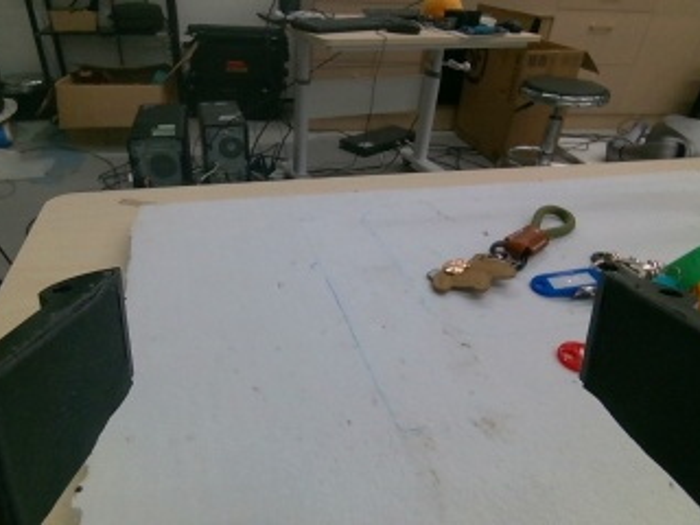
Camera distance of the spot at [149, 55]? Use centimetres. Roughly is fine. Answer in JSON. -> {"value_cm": 259}
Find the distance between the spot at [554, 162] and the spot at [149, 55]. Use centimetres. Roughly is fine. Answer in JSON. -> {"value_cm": 220}
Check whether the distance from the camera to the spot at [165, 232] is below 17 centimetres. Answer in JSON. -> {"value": false}
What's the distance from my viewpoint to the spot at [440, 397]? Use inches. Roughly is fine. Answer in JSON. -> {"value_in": 9}
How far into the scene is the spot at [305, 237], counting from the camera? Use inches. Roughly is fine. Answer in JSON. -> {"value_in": 14}
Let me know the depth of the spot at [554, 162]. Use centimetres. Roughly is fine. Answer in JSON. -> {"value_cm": 212}
